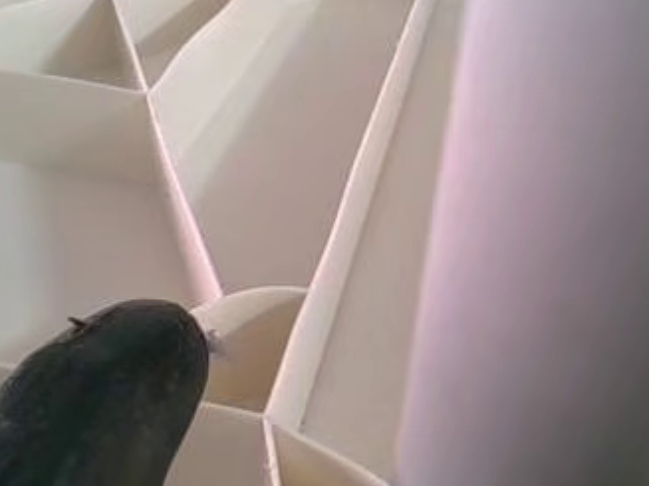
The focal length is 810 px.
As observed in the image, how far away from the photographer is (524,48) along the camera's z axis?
50 mm

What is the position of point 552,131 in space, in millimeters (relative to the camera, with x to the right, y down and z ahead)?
(14, -7, 50)

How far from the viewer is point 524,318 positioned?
0.183ft

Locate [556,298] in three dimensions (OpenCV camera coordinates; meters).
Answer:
(0.016, 0.004, 0.053)

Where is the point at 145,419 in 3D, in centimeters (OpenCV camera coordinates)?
(-1.7, 1.7, 7.7)

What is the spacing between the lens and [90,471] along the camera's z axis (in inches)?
2.64

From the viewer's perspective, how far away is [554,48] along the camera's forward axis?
1.89 inches

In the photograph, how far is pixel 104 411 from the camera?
7.2cm

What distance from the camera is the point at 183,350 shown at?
0.090 metres

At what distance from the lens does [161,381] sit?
0.270ft

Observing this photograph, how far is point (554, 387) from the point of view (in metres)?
0.056

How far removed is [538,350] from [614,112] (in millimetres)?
18

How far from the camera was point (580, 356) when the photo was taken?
5.4cm
